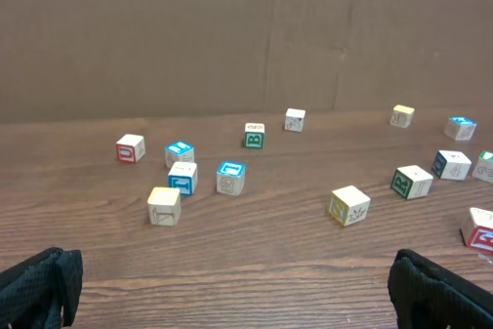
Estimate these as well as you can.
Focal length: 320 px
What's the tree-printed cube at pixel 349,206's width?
Maybe 1.8 inches.
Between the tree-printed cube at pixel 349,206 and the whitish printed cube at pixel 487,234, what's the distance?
Close to 5.3 inches.
